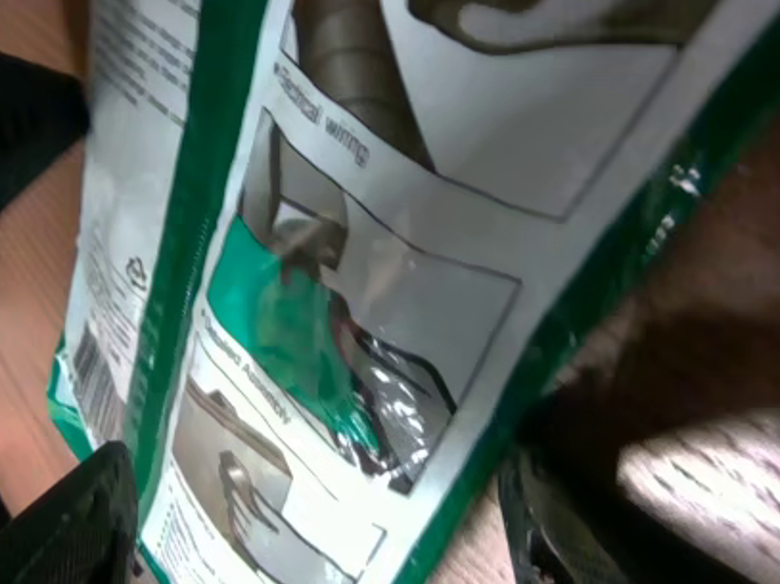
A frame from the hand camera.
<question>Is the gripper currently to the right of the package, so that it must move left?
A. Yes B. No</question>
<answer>B</answer>
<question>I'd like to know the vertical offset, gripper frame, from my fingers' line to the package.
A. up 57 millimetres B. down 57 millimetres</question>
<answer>A</answer>
